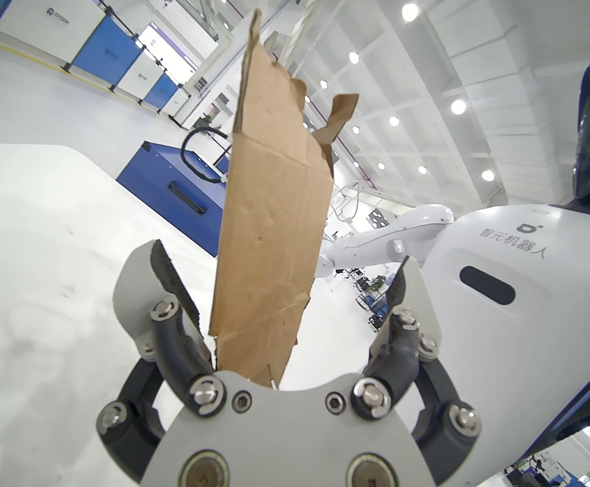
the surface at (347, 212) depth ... 23 ft.
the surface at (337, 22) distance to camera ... 15 ft.
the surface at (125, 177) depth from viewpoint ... 2 ft.
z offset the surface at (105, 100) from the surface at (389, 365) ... 10 ft.
